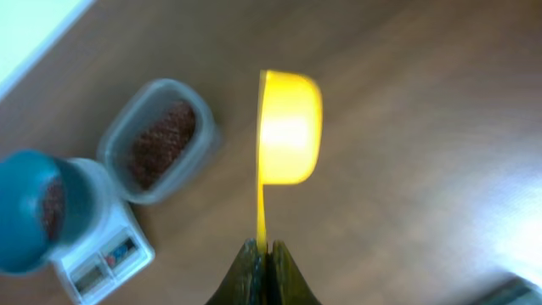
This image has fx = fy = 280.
Q: Looking at this photo, what's the depth of the point at column 341, row 94?
A: 36.3 cm.
Q: How far away does the point at column 455, row 218 sit from the point where this was shot?
A: 30.8 cm.
Q: How far back from the lens is the point at column 496, row 219?
A: 29.8 cm.
Q: At what distance from the camera does the point at column 81, row 219 appear?
A: 37.2 cm.
